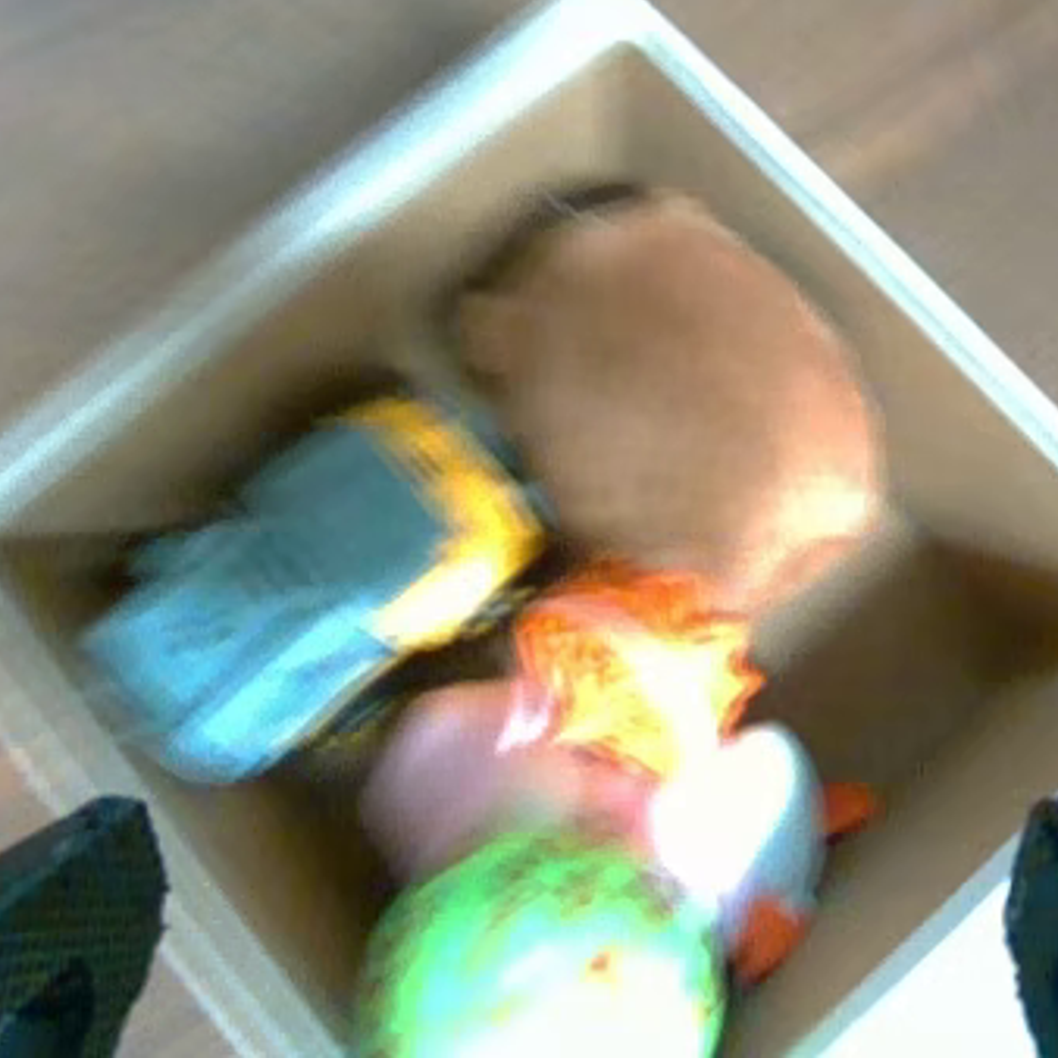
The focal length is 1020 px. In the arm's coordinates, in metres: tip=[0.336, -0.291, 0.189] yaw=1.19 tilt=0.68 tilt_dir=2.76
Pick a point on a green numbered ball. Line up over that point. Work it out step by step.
Green numbered ball: pixel (536, 953)
Going straight down, the gripper lands at: (563, 776)
Gap right in the picture ≈ -0.005 m
Gap up in the picture ≈ -0.029 m
Picture right, in the arm's axes = (cos(yaw), sin(yaw)) = (cos(1.19), sin(1.19)) = (0.372, 0.928)
Picture up, in the arm's axes = (-sin(yaw), cos(yaw)) = (-0.928, 0.372)
Move = gap right · picture right + gap up · picture up = -0.005 · (0.372, 0.928) + (-0.029) · (-0.928, 0.372) = (0.025, -0.015) m
Goal = tip + move = (0.336, -0.291) + (0.025, -0.015) = (0.361, -0.306) m
Distance to move = √(0.025² + (-0.015)²) = 0.029 m
Lined up already (within 0.02 m)? 0.029 ≥ 0.02, so no
